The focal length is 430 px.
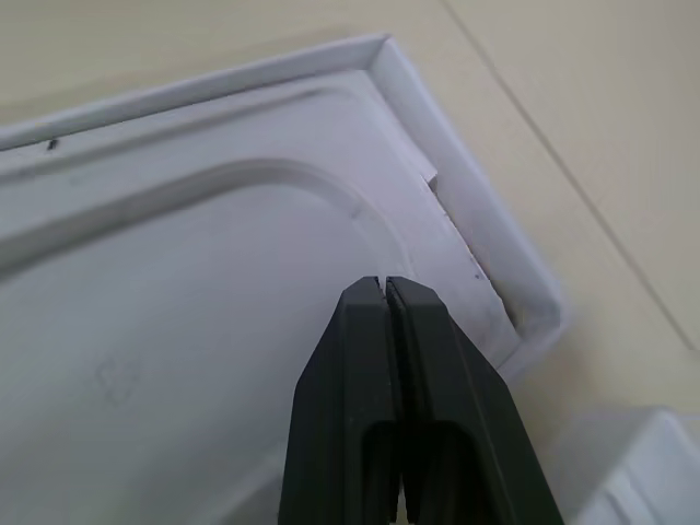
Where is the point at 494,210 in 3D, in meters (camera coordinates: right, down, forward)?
(0.042, -0.014, 0.120)

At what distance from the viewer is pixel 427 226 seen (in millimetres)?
116

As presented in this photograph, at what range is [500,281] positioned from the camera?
0.12 metres

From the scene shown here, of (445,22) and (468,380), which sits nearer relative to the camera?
(468,380)

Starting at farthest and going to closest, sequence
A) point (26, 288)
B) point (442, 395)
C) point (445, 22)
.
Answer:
point (445, 22) > point (26, 288) > point (442, 395)

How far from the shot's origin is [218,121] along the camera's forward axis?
0.11 m

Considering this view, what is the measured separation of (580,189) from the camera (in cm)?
16.4

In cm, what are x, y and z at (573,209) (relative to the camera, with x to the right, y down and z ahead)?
(8.4, -1.9, 15.8)

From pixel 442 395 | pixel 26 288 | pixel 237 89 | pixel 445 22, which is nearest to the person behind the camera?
pixel 442 395

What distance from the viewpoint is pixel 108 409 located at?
8.1 cm

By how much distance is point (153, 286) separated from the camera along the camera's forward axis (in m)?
0.09

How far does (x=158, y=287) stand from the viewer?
9.0 cm

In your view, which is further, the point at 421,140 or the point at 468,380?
the point at 421,140

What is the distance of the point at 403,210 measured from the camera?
4.58 inches

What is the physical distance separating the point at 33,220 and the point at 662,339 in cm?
19.0

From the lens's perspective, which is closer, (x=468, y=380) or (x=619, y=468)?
(x=468, y=380)

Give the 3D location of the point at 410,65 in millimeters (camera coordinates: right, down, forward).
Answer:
(20, -59, 128)

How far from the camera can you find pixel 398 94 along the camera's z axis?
0.13 metres

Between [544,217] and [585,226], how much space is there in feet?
0.07

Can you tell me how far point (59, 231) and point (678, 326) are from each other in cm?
19.7

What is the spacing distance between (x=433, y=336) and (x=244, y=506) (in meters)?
0.05

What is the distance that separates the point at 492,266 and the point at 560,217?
0.176ft
